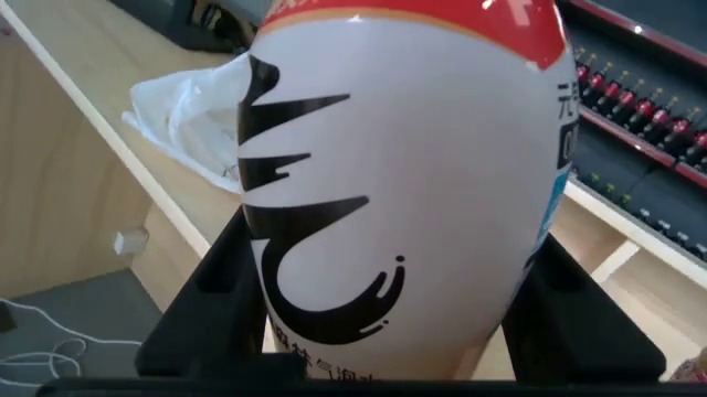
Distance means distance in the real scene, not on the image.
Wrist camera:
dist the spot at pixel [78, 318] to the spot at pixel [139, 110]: 1103 mm
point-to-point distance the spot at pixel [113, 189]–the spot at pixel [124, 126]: 825 mm
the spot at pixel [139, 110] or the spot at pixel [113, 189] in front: The spot at pixel [139, 110]
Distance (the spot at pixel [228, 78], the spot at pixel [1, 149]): 719 mm
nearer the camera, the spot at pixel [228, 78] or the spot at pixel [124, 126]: The spot at pixel [124, 126]
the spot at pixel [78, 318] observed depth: 1134 mm
